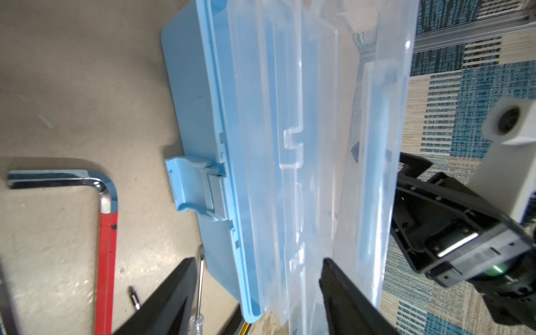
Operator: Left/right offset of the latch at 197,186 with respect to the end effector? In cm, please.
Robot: 4.9 left
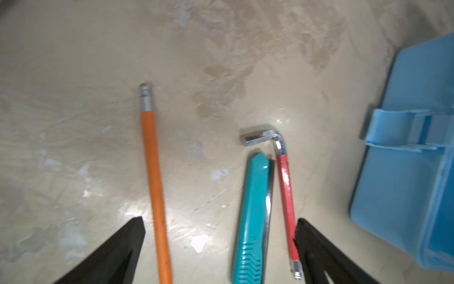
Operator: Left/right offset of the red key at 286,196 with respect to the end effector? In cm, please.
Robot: 8.1 right
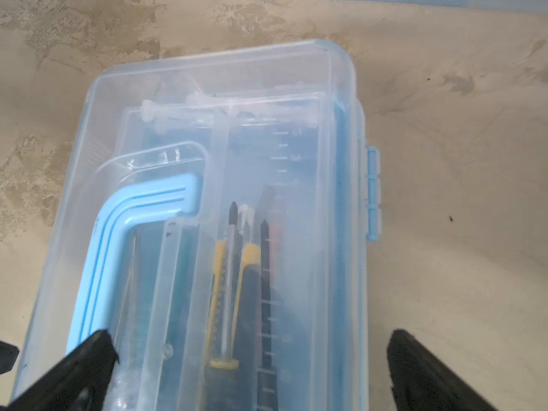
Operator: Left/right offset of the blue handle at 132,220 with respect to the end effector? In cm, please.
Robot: 6.2 left
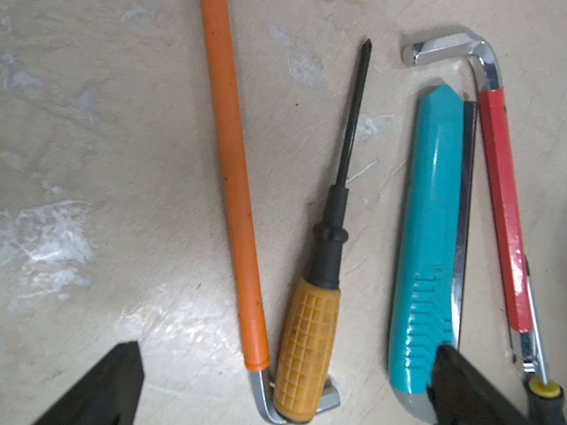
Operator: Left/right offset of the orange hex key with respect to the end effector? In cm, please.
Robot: 2.0 left
